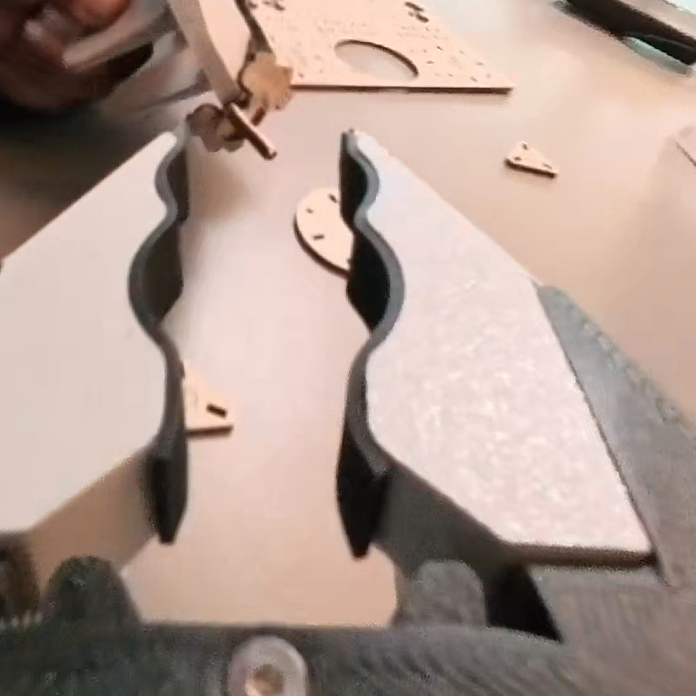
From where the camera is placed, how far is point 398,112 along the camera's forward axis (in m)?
0.374

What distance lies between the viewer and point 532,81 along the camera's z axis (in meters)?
0.458

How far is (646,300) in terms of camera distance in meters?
0.327

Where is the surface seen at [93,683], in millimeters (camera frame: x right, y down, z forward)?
(-18, 23, 54)

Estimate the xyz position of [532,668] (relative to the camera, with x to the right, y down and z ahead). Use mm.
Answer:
(13, 22, 59)

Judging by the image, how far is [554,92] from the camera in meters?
0.460

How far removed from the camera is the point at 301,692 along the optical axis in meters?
0.057

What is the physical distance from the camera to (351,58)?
1.311ft

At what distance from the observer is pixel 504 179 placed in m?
0.359

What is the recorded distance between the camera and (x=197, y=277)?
0.806 ft

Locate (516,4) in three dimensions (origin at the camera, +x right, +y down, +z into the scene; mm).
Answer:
(143, -294, 564)

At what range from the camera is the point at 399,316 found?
9.0 cm
